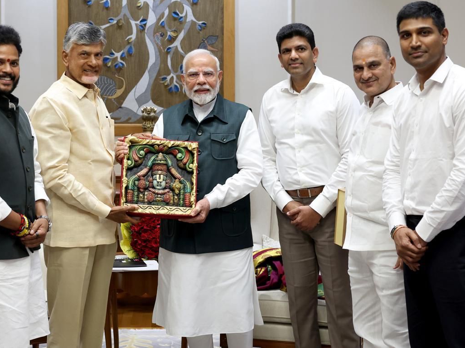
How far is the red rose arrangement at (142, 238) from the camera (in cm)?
378.1
